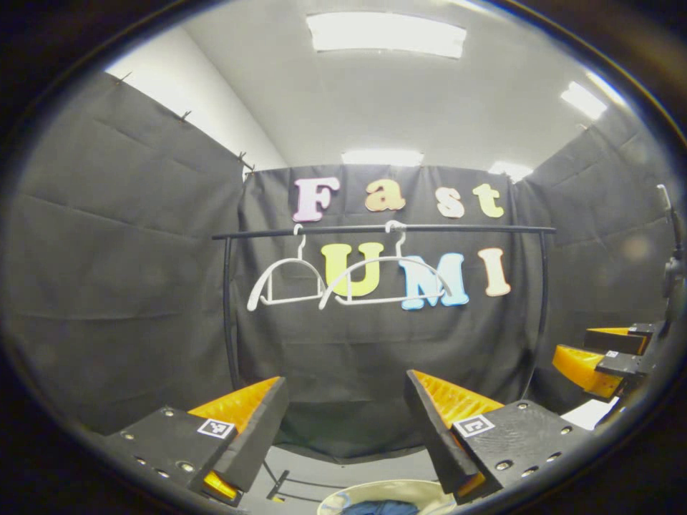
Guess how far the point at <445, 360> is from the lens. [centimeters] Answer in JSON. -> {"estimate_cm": 99.8}
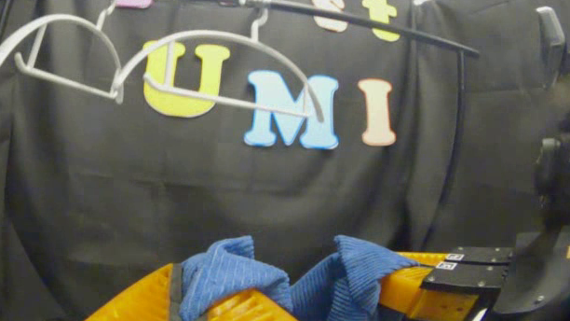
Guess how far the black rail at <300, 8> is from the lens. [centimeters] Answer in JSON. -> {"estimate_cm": 41.3}
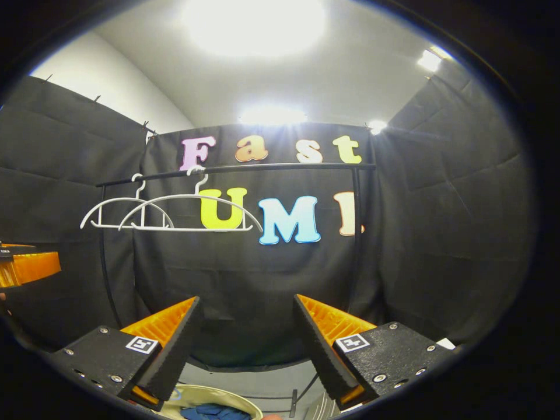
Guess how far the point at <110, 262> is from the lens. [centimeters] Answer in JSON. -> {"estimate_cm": 71.2}
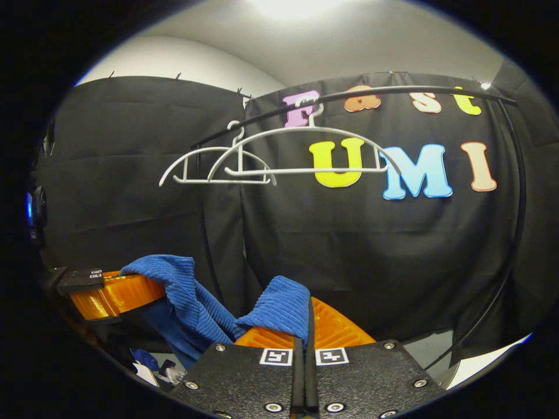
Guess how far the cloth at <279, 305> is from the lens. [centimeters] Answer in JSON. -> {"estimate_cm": 11.7}
